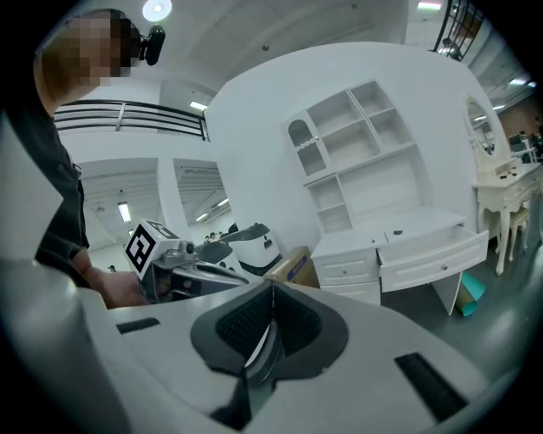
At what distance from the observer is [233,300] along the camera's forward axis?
6.7 centimetres

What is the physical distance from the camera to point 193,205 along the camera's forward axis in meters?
4.508

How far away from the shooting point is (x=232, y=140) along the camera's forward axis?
5.937 ft

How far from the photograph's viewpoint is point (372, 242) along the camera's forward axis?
63.2cm

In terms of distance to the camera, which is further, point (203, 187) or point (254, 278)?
point (203, 187)

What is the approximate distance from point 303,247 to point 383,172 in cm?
109.5

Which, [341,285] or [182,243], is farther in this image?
[341,285]

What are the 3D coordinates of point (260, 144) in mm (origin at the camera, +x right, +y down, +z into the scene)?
(-160, -983, 1559)

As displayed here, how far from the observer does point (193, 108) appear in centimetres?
207.9

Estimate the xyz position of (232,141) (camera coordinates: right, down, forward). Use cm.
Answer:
(-64.1, -124.2, 182.5)

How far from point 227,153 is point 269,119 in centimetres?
89.5

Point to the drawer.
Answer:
[433,250]

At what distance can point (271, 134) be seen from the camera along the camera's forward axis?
143.5cm

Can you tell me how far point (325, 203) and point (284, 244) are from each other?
0.731m

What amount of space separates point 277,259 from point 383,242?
3.456 ft

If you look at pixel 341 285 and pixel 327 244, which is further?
pixel 327 244

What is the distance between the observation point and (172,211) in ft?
4.487

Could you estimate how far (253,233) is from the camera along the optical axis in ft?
4.223
